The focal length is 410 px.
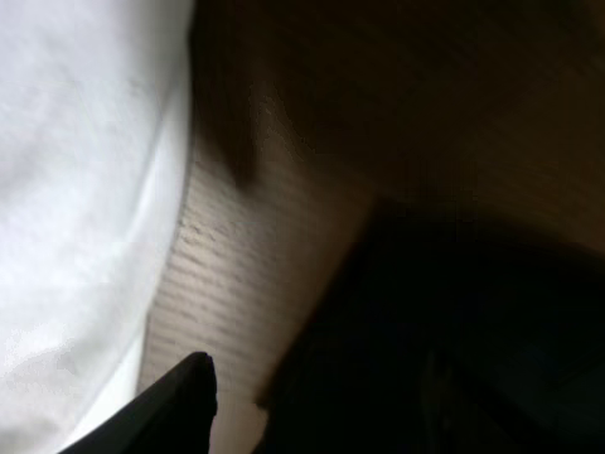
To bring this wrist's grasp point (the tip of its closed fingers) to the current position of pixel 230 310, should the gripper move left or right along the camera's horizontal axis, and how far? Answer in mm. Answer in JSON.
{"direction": "left", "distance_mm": 30}

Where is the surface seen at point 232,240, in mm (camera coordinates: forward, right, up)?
(138, -23, -4)

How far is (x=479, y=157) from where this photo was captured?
0.13 meters

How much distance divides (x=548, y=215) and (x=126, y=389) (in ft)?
0.57

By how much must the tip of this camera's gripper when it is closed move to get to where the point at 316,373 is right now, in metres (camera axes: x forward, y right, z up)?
(0.077, 0.003, -0.028)

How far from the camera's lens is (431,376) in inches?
3.41

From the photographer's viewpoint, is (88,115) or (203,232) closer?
(88,115)

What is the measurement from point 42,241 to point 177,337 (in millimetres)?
57

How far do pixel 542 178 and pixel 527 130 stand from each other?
20 mm

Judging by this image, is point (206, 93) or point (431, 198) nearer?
point (206, 93)

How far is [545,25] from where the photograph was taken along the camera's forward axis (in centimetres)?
11.6

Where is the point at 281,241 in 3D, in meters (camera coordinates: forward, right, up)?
(0.141, -0.007, -0.005)

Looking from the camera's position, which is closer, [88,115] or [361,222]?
[88,115]

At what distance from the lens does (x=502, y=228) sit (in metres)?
0.15

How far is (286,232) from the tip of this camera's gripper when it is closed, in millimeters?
55

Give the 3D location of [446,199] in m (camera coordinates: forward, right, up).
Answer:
(0.140, 0.050, 0.009)

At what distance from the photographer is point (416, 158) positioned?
0.13 meters

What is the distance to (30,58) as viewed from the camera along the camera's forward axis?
101 mm

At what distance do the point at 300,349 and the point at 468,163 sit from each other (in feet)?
0.31

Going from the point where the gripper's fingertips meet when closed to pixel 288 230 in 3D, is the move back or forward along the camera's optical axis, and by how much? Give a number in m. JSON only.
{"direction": "forward", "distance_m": 0.044}

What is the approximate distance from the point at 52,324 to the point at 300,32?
12.2 cm

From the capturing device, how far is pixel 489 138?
131 mm

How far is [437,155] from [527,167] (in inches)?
1.35

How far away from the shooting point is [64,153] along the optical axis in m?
0.11

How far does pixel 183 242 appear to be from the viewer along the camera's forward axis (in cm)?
13.6
